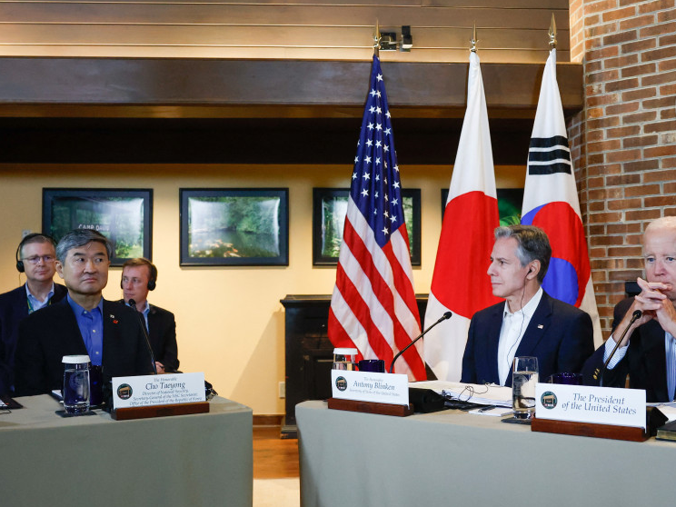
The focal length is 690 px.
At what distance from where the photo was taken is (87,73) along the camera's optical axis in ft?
12.7

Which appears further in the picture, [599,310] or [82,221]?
[82,221]

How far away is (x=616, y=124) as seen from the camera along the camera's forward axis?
382 cm

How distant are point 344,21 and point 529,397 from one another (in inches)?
125

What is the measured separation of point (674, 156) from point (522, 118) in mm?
974

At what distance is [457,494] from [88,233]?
5.67 ft

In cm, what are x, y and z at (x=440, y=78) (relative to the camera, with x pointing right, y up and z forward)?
(59, 102, 399)

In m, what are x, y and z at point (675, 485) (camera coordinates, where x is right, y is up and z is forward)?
(0.69, -0.47, 1.38)

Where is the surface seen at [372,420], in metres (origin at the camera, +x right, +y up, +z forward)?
(0.09, -0.45, 1.86)

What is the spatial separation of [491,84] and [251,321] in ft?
8.44

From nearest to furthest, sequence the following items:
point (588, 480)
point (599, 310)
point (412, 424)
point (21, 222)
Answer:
1. point (588, 480)
2. point (412, 424)
3. point (599, 310)
4. point (21, 222)

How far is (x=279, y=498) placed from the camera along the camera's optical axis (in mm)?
3757

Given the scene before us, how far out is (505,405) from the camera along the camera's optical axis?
6.60ft

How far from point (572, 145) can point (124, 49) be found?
281 cm

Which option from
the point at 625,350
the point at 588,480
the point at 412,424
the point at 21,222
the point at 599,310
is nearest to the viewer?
the point at 588,480

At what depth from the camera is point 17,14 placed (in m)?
4.23

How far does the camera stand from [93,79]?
12.8 ft

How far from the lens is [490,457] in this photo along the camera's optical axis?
5.34 ft

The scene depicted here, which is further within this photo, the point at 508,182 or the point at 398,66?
the point at 508,182

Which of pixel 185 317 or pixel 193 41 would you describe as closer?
pixel 193 41

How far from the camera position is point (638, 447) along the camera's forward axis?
56.6 inches

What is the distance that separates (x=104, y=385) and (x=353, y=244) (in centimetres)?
201

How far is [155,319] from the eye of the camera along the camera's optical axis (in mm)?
3874
